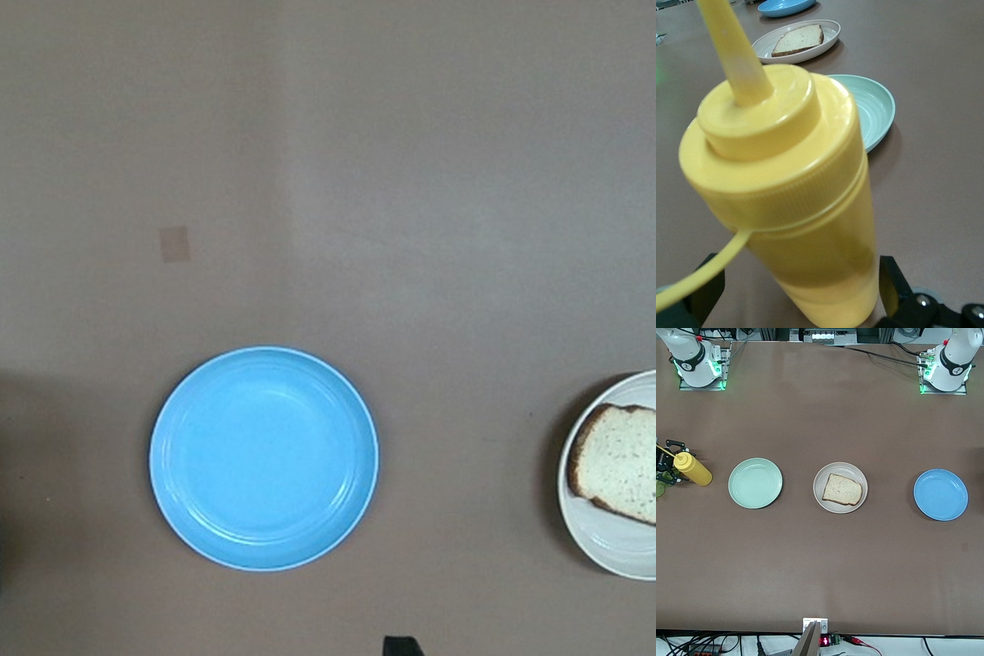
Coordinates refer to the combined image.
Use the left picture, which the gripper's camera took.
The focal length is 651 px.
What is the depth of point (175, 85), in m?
0.543
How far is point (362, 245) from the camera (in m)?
0.569
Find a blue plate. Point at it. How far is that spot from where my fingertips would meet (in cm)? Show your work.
Where the fingertips would meet: pixel (195, 653), depth ≈ 16.4 cm
Blue plate: pixel (265, 457), depth ≈ 58.0 cm
Forward = object depth − fingertip depth = 58.0 − 16.4 = 41.6 cm
Right of the fingertips ≈ 3.6 cm
Down from the fingertips ≈ -1.9 cm
Total distance = √(forward² + right² + down²) = √(41.6² + 3.6² + (-1.9)²) = 41.8 cm
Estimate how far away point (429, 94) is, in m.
0.557
